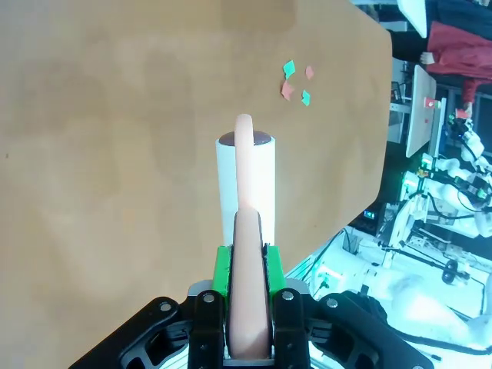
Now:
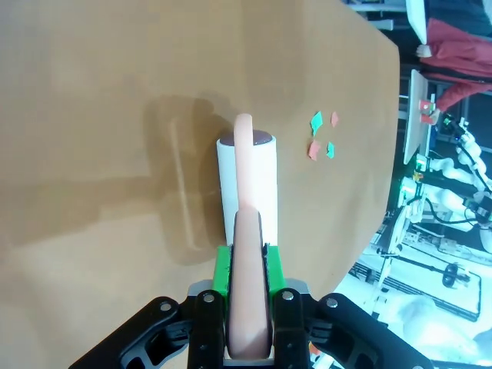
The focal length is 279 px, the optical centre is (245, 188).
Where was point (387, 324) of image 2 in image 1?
[377, 301]
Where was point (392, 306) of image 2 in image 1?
[382, 279]
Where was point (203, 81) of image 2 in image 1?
[191, 17]
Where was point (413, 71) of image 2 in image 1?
[417, 67]
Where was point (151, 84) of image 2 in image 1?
[155, 12]
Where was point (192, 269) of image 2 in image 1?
[172, 151]
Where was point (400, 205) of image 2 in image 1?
[402, 198]
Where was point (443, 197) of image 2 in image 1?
[444, 192]
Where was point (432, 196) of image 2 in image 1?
[434, 191]
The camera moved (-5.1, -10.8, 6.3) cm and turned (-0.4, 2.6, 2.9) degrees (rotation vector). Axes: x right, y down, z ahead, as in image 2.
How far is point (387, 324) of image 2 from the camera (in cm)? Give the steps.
Match in image 1: (377, 301)
Lens distortion: too large to triangulate
Estimated depth ≈ 75.6 cm
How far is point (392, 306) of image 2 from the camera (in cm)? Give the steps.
Match in image 1: (382, 279)
Lens distortion: too large to triangulate
Estimated depth ≈ 76.6 cm
